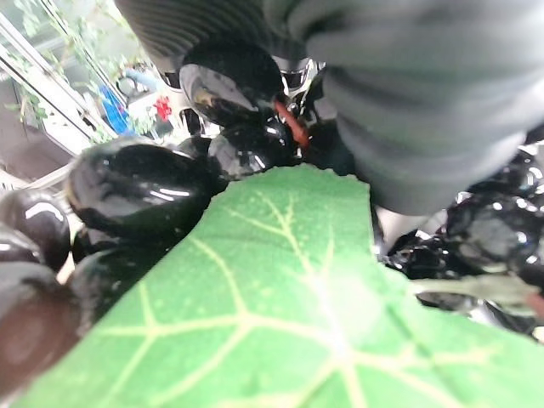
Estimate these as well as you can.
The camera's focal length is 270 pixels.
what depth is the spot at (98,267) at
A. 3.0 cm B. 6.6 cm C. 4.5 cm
B
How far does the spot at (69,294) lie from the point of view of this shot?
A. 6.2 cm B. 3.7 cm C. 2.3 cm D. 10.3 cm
A
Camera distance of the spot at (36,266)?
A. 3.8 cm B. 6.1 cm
B
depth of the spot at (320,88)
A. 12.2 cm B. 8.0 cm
B
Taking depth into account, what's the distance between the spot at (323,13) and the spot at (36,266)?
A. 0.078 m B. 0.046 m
A
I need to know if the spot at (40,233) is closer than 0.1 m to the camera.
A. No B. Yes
B
